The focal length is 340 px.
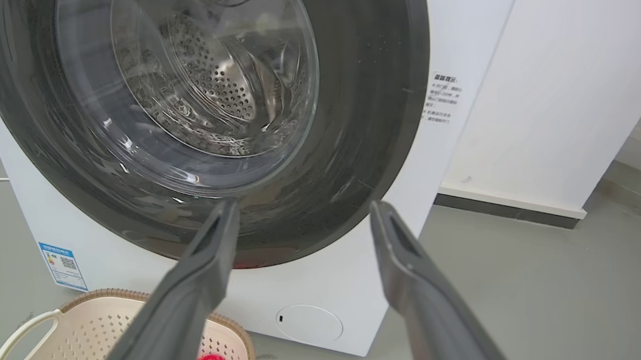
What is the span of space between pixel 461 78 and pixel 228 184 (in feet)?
0.943

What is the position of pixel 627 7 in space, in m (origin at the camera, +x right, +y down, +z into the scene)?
(0.678, -0.382, 0.762)

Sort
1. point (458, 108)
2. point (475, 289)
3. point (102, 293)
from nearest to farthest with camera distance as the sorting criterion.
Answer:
point (458, 108) → point (102, 293) → point (475, 289)

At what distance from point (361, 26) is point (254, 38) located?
141mm

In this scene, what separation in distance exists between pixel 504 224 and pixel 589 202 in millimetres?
425

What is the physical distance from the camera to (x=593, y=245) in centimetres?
101.1

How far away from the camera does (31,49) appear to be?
351 mm

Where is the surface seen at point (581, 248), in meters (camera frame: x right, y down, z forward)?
(0.748, 0.197, 0.987)

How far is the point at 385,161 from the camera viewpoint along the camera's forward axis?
0.335m

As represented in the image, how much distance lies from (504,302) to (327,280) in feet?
1.676

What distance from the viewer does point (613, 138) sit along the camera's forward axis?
0.919 m

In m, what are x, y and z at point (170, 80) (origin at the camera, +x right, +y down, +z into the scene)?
(-0.188, -0.125, 0.413)

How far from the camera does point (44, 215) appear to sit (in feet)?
1.682

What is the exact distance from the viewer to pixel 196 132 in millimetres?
438

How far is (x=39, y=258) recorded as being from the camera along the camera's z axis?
70.2 centimetres

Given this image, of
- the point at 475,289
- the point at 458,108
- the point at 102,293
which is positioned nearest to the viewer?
the point at 458,108

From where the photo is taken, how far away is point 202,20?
373 mm

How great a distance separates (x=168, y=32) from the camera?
384 millimetres

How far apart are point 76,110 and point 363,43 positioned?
35.3cm

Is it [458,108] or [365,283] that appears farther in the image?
[365,283]

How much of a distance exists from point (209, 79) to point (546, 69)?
834 millimetres

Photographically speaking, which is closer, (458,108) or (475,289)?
(458,108)

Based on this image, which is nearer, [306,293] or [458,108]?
[458,108]
